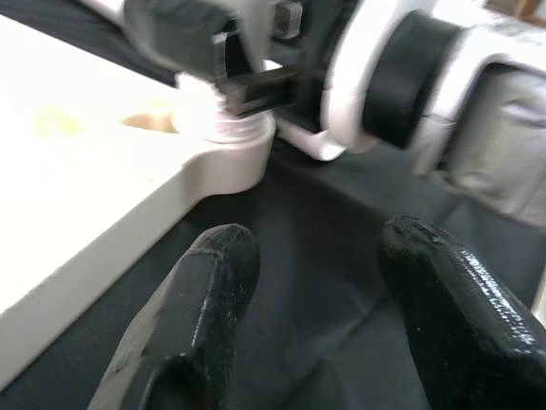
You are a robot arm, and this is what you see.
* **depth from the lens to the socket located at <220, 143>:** 8 inches
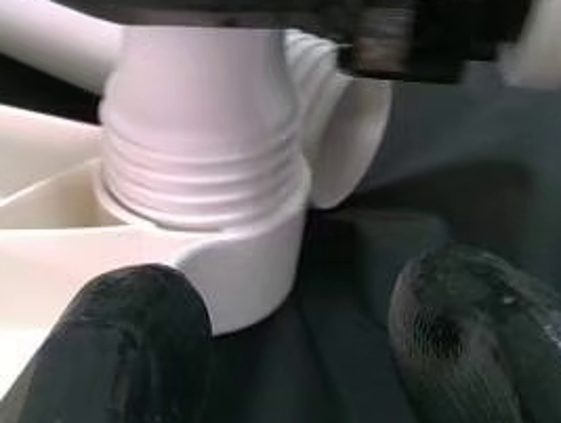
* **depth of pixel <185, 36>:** 7 inches
